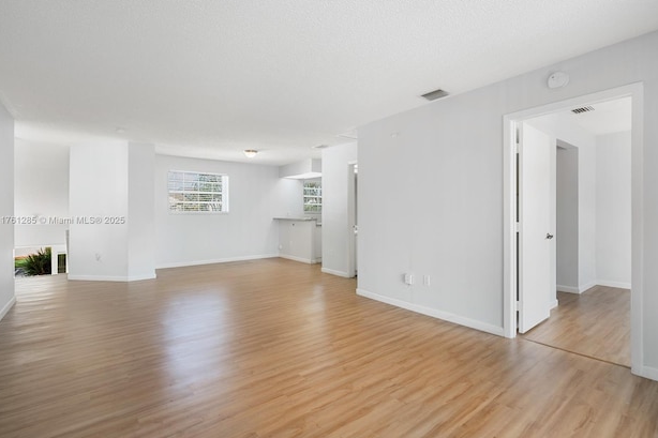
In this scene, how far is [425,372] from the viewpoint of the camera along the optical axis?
8.06ft

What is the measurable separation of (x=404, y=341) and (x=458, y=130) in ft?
7.68

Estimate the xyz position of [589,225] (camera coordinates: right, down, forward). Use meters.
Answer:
(4.22, 0.11, 5.09)

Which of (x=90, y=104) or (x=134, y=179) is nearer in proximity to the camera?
(x=90, y=104)

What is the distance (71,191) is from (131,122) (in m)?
2.61

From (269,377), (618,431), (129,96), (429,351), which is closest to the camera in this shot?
(618,431)

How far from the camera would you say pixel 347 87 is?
3300mm

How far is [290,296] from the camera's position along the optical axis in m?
4.81

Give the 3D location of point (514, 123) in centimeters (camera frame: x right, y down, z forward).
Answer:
(184, -94, 312)

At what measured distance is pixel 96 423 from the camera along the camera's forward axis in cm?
187

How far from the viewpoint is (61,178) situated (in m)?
7.40

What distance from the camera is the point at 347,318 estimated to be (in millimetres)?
3747

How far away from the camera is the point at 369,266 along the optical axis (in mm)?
4658

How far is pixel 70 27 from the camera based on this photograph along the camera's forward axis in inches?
85.9

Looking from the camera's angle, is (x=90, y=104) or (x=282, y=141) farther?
(x=282, y=141)

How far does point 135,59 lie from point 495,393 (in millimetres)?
3786

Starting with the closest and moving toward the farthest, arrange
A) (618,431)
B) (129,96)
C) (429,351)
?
(618,431), (429,351), (129,96)

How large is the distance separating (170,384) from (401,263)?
2878 millimetres

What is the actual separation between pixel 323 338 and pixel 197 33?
2812 mm

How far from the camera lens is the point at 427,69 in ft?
9.41

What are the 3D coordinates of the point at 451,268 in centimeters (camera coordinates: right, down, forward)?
(139, 56, 357)

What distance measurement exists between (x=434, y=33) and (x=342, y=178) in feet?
13.3

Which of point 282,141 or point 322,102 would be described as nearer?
point 322,102
